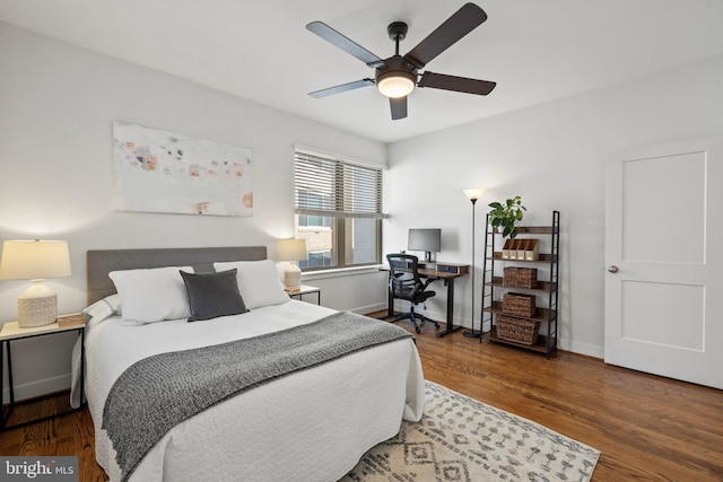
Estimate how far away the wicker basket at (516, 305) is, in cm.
358.3
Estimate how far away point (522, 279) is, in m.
3.618
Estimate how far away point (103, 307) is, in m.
2.408
